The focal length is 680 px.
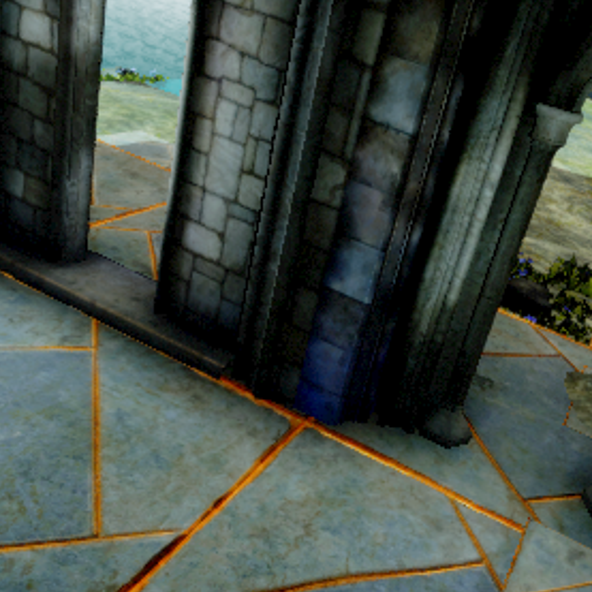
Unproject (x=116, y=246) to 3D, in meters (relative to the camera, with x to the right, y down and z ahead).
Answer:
(-1.41, -0.41, 5.94)

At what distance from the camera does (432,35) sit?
10.6 ft

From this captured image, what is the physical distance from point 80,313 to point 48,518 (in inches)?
72.2

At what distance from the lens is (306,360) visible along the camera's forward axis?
14.0 feet

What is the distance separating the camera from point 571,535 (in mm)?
3803

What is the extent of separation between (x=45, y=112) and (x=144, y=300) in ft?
4.52

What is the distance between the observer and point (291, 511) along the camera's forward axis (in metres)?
3.66

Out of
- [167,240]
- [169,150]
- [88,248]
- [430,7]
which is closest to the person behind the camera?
[430,7]

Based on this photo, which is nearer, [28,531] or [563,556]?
[28,531]

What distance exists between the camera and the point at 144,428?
4.05 m

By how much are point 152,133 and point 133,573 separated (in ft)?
23.8

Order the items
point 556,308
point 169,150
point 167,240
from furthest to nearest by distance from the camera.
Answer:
point 169,150, point 556,308, point 167,240

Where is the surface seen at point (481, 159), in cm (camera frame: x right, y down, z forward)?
(102, -74, 356)

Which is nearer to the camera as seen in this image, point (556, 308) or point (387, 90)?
point (387, 90)

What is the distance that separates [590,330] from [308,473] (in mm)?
3854

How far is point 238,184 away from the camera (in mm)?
4201

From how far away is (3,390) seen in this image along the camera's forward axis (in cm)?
416

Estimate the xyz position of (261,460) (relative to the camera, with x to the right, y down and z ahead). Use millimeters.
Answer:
(-159, 923, 3964)

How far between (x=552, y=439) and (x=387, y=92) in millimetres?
2698

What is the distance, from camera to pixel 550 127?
134 inches

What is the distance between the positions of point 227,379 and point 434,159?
6.55 feet

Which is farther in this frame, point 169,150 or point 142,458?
point 169,150

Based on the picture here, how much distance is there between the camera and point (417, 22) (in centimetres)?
325
